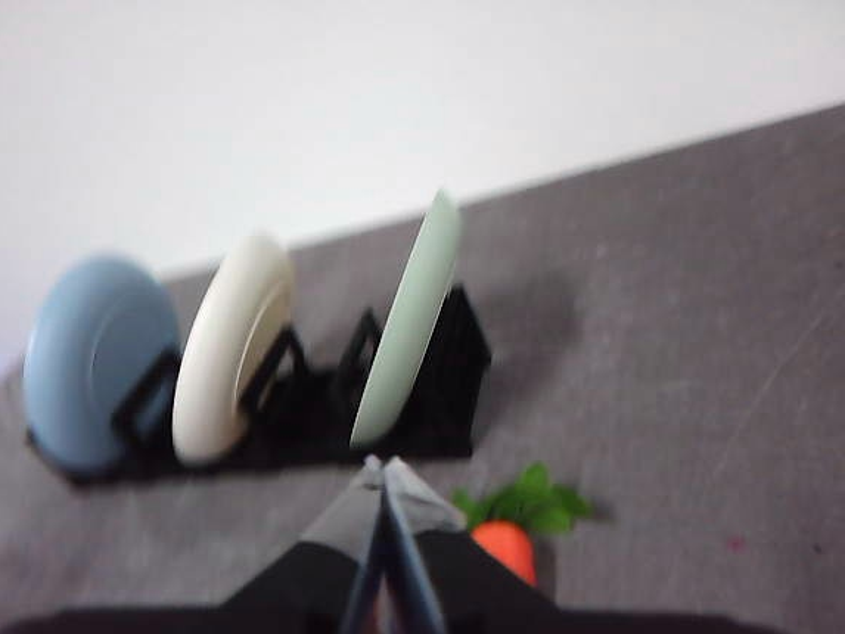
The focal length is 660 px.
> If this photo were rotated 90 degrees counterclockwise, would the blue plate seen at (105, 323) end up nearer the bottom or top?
Bottom.
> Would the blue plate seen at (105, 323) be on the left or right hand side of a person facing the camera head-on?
Right.
